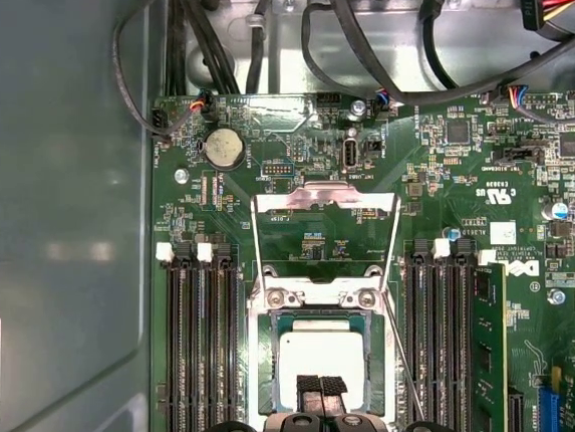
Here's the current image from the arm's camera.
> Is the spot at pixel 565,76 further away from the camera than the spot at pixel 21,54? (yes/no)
Yes.
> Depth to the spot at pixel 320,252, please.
20.8 cm.
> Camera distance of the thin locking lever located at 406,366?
19.9 cm.
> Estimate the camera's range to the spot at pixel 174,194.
21.4 cm.
